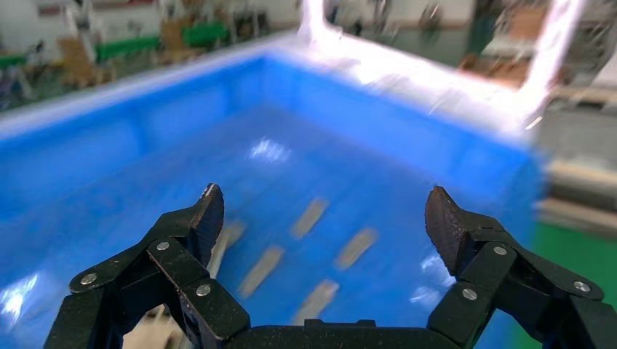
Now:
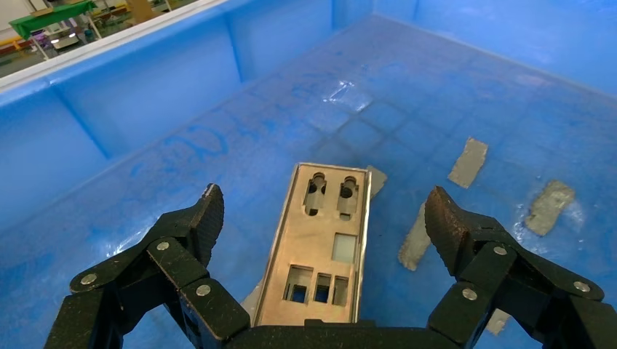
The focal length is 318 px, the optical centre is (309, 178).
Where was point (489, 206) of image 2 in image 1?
[316, 247]
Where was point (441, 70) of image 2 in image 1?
[307, 148]
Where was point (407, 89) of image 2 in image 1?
[278, 162]
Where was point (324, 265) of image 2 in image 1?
hidden
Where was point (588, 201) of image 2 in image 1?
[382, 242]
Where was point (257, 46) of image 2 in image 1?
[160, 125]
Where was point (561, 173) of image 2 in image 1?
[370, 223]
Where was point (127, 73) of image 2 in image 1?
[40, 145]
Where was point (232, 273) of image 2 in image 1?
hidden
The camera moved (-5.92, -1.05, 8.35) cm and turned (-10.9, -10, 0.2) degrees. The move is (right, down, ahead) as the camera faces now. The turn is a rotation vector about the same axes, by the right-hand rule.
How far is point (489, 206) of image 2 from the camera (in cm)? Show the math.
Same point in image 1: (316, 247)
Lens distortion: small
Corrected for the turn = (316, 247) rotated by (10.9, 10, -0.2) degrees = (372, 186)
Disparity in x = 372 − 489 = -117 px
Pixels from centre = 372 − 309 = 63 px
Depth = (focal length × move right − pixels from centre × move ahead) ÷ disparity = (318 × (-5.92) − 63 × 8.35) ÷ (-117) = (-1882.56 − 526.05) ÷ (-117) = -2408.61 ÷ (-117) = 20.6 cm
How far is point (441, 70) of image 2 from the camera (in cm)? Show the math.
Same point in image 1: (307, 148)
Lens distortion: small
Corrected for the turn = (307, 148) rotated by (10.9, 10, -0.2) degrees = (364, 84)
Disparity in x = 364 − 441 = -77 px
Pixels from centre = 364 − 309 = 55 px
Depth = (focal length × move right − pixels from centre × move ahead) ÷ disparity = (318 × (-5.92) − 55 × 8.35) ÷ (-77) = (-1882.56 − 459.25) ÷ (-77) = -2341.81 ÷ (-77) = 30.4 cm
